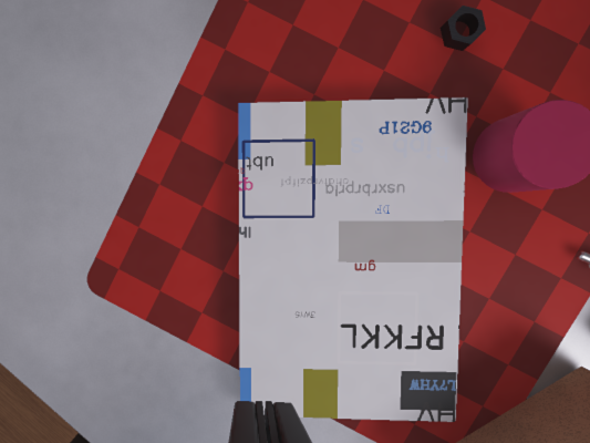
As shown by the wrist cam, the gripper reaches the nut at (x=468, y=19) in aim by moving up.
As shown by the wrist cam, the gripper reaches the spot at pixel (x=187, y=102) in aim by moving up.
As shown by the wrist cam, the gripper reaches the book at (x=352, y=256) in aim by moving up.
As shown by the wrist cam, the gripper reaches the cylinder at (x=539, y=147) in aim by moving up.
As shown by the wrist cam, the gripper reaches the spot at pixel (x=474, y=38) in aim by moving up.
